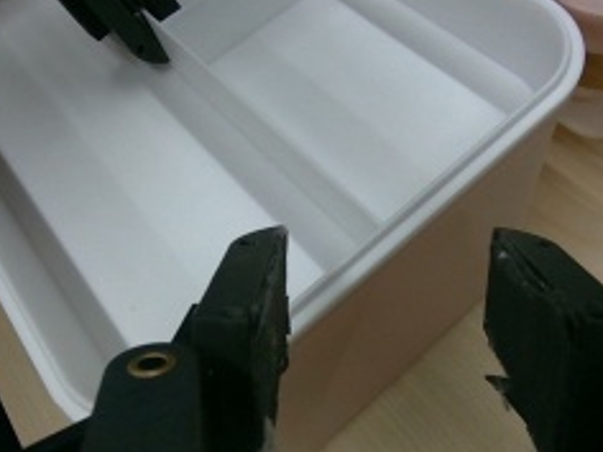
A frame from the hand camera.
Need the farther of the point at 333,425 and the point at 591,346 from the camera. The point at 333,425
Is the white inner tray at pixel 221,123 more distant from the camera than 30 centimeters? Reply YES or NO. NO
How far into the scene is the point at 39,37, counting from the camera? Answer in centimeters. ~22.8 centimeters
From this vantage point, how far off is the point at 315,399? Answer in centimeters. ~17.4 centimeters
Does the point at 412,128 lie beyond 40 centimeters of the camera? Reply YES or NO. NO
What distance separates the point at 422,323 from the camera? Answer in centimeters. ~20.1 centimeters
